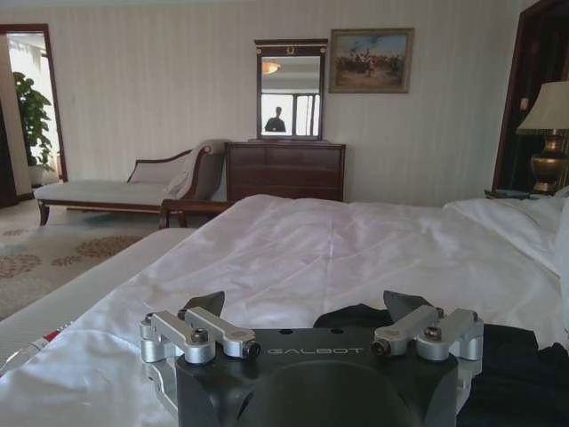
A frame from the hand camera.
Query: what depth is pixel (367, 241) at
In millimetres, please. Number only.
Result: 1202
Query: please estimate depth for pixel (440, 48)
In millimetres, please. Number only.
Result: 3405
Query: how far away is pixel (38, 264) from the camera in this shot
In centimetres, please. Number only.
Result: 255.2
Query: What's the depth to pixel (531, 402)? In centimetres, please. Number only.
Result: 47.4
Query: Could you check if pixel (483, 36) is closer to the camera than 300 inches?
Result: Yep
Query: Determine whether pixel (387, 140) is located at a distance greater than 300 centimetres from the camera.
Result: Yep
